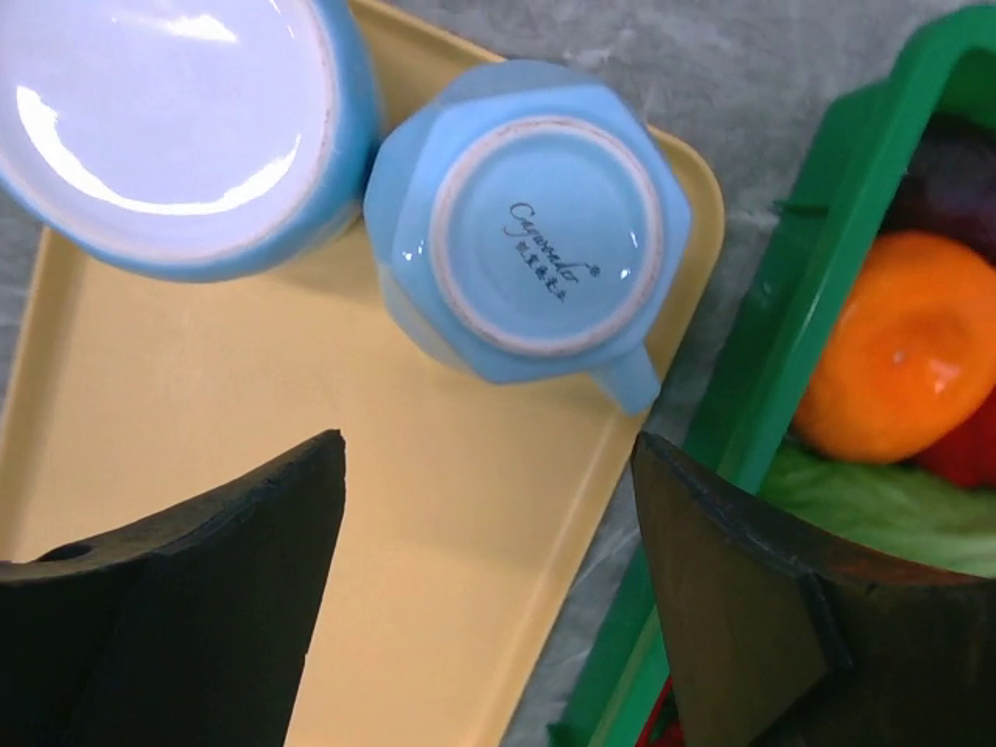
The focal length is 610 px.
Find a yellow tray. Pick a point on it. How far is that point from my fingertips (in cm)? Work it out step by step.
Where the fingertips would meet: at (488, 446), depth ≈ 14.9 cm
Yellow tray: at (153, 389), depth ≈ 22.4 cm
Forward = object depth − fingertip depth = 22.4 − 14.9 = 7.5 cm
Right of the fingertips ≈ -12.6 cm
Down from the fingertips ≈ -1.1 cm
Straight-line distance = √(forward² + right² + down²) = √(7.5² + (-12.6)² + (-1.1)²) = 14.7 cm
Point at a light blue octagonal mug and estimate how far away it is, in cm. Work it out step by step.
Pixel: (526, 210)
Opposite edges: (492, 382), (563, 67)
Apparent span = √((563 − 492)² + (382 − 67)²) = 323 px
Actual span ≈ 6.6 cm
Distance = focal length × actual span / apparent span = 610 × 6.6 / 323 = 12.5 cm
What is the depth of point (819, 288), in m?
0.19
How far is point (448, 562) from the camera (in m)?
0.26
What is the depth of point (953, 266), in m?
0.20
